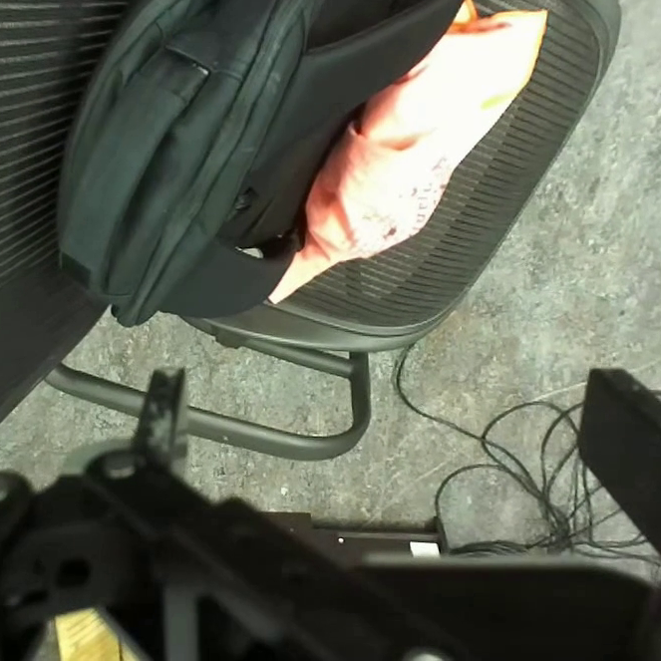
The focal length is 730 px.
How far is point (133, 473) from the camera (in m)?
0.114
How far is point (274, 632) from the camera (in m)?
0.079
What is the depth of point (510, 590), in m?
0.091
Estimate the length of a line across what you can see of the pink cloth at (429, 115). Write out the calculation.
True size ≈ 31.7 cm
Endpoints: (312, 278), (504, 13)
Size in pixels = √((504 - 312)² + (278 - 13)²) = 327 px
